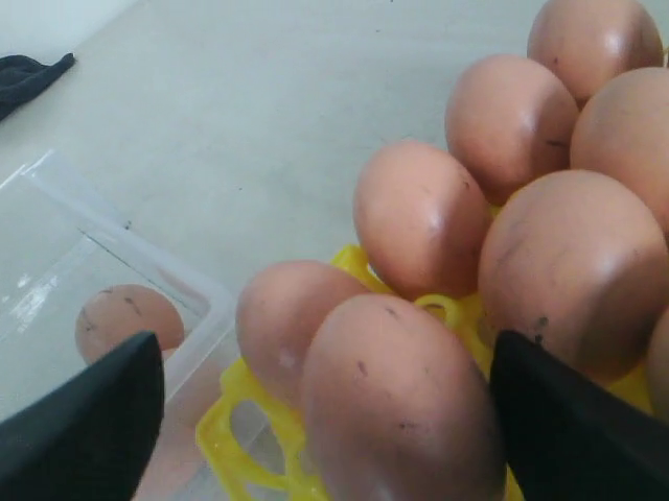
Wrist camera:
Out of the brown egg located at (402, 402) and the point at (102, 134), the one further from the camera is the point at (102, 134).
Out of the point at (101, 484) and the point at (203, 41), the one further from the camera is the point at (203, 41).
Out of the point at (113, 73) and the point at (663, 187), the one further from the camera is the point at (113, 73).
